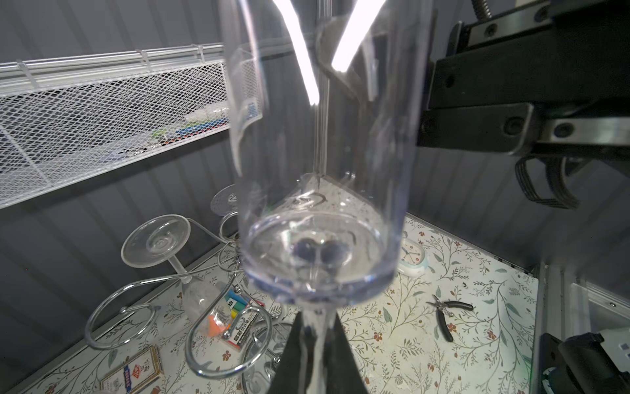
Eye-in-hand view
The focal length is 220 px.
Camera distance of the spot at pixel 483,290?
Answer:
Roughly 54.0 centimetres.
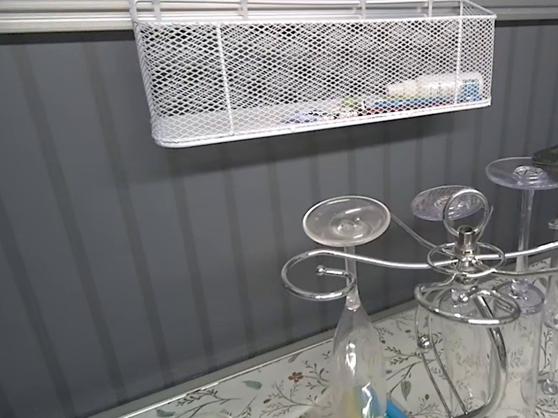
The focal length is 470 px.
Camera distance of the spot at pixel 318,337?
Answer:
Roughly 75.7 centimetres.
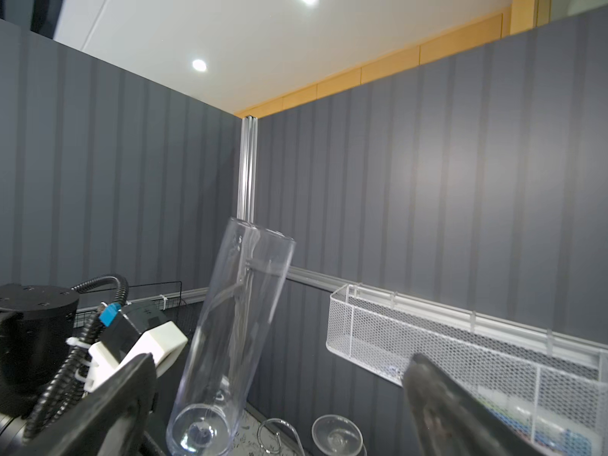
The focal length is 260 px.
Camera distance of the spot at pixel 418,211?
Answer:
Roughly 57.3 centimetres.
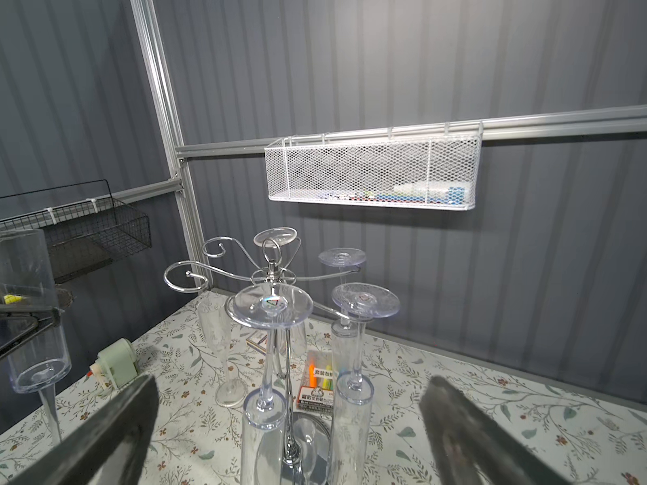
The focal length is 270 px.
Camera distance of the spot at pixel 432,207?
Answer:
Roughly 46.7 centimetres.
